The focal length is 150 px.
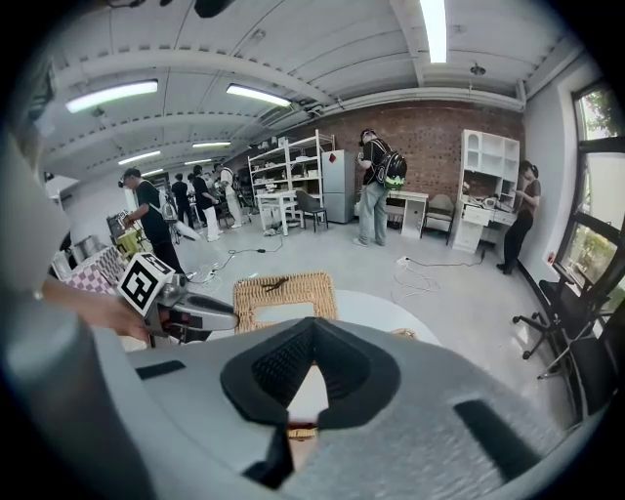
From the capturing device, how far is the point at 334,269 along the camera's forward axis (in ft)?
5.49

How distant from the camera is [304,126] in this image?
10.684 ft

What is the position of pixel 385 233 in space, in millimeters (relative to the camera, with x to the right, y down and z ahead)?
(1057, -208, 2047)

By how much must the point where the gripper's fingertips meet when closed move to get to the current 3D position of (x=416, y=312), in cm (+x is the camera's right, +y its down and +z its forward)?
(84.1, 47.4, 89.3)

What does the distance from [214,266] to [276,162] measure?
3.66m

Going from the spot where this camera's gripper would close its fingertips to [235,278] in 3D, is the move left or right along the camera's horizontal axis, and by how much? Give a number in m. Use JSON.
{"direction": "left", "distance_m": 0.908}

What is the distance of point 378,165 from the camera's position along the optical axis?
1513 millimetres

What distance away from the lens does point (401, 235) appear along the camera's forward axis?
2.36m

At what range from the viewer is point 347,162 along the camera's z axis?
2615 millimetres

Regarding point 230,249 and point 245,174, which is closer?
point 230,249

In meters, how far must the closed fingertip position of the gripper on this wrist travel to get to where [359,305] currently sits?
0.33

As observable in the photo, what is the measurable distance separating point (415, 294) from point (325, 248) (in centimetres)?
130.9

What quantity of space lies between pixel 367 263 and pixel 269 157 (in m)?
4.34

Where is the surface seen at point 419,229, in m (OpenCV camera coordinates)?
(1.817, -0.309, 2.214)

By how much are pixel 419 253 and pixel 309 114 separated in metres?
3.69

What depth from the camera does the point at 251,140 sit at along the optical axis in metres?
4.53

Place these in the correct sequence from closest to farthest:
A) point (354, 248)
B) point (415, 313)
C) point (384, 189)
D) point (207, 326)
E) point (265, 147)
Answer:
point (207, 326) → point (415, 313) → point (384, 189) → point (354, 248) → point (265, 147)

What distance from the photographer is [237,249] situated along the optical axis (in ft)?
7.75

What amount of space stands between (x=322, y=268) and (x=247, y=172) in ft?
16.35

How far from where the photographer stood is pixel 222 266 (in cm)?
190.2

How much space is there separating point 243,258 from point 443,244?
3142mm

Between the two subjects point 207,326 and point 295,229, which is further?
point 295,229

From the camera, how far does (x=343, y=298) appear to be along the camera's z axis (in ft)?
1.38

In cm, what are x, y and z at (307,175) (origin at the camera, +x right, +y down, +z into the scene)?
(-14.8, -170.0, 324.8)

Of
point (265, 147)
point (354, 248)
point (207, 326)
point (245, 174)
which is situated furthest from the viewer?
point (245, 174)

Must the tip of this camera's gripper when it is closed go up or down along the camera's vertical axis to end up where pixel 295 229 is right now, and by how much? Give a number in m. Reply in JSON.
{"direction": "up", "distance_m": 0.420}

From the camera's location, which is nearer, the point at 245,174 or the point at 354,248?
the point at 354,248
